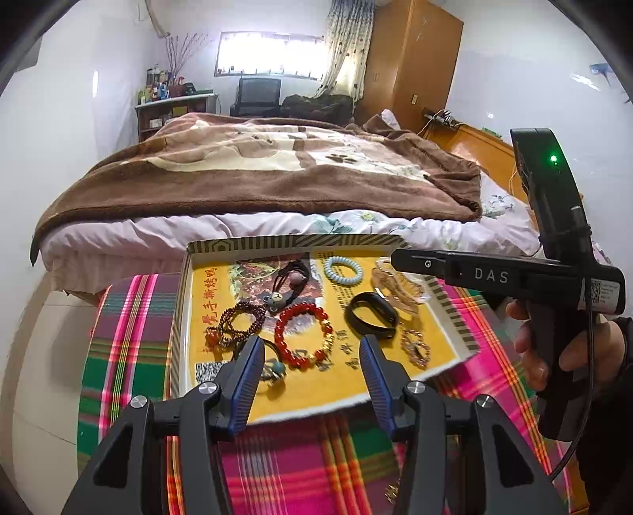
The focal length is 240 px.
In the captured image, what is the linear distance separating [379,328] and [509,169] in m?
1.564

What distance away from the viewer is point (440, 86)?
1.411 m

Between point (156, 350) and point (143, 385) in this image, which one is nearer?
point (143, 385)

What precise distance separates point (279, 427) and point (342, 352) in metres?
0.102

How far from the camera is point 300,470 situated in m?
0.158

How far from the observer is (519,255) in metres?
0.729

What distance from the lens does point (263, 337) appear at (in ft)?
0.809

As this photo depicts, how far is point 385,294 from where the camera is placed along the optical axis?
30.3 centimetres

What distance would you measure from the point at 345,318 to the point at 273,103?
2459 mm

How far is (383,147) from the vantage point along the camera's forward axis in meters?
1.335

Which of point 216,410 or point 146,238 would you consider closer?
point 216,410

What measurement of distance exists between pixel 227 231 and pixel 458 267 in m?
0.448

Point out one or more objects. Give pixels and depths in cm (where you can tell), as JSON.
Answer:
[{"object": "red bead bracelet", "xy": [302, 334]}, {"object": "yellow tray", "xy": [186, 301], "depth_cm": 25.4}, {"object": "black band", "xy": [372, 316]}, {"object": "bed", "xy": [257, 178], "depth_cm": 64.9}, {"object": "pale blue coil band", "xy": [343, 271]}, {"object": "bear charm", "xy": [277, 299], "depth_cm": 26.9}]

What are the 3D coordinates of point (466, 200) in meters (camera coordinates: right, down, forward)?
(0.627, -0.316, 0.822)

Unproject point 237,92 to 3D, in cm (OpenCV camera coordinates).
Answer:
(-76.5, -185.4, 182.3)

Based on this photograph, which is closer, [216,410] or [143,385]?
[216,410]

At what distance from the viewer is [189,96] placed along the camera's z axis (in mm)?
1484

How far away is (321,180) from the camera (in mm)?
712
